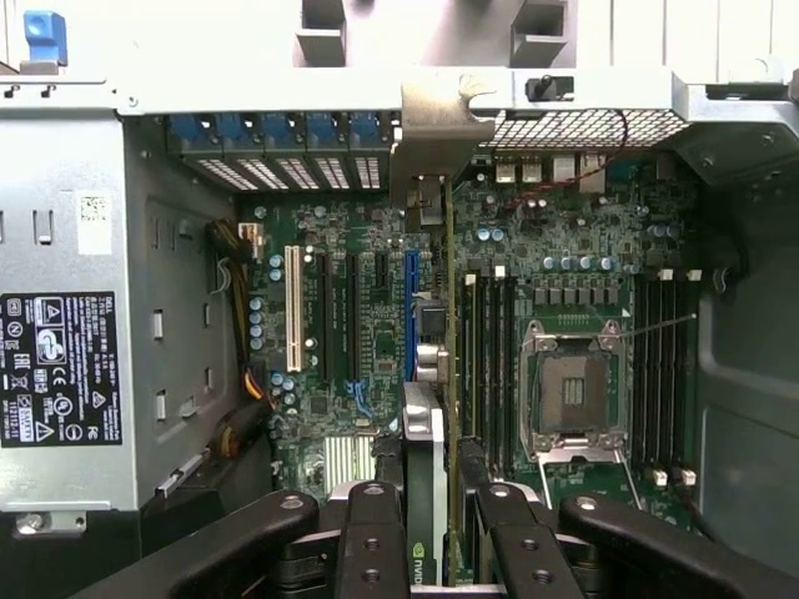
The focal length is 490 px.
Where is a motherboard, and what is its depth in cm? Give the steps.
Location: (567, 267)
Edge pixels: (250, 331), (690, 341)
Size in pixels = √((690 - 250)² + (341 - 331)²) = 440 px
Actual size ≈ 31.3 cm
Depth = focal length · actual size / size in pixels = 490 · 31.3 / 440 = 34.9 cm
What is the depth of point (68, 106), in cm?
19.4
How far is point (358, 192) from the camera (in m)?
0.343
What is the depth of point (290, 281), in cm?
33.3
